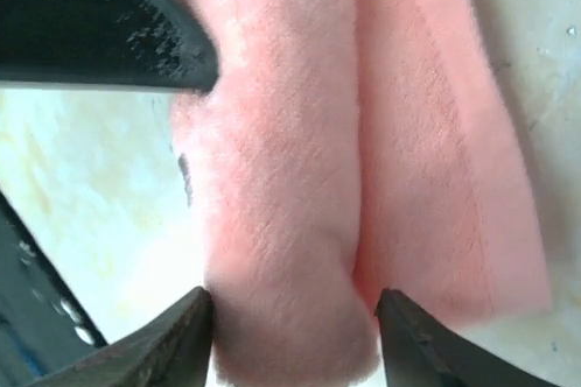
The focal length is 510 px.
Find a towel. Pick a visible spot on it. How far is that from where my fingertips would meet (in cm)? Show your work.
Where the fingertips would meet: pixel (299, 298), depth ≈ 14.9 cm
Towel: pixel (344, 143), depth ≈ 13.6 cm
Forward = object depth - fingertip depth = 13.6 - 14.9 = -1.3 cm
Right of the fingertips ≈ 1.2 cm
Down from the fingertips ≈ -4.3 cm
Straight-line distance = √(forward² + right² + down²) = √((-1.3)² + 1.2² + (-4.3)²) = 4.6 cm
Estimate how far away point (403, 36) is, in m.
0.146
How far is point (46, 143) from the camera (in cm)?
26.0
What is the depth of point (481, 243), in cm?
15.1
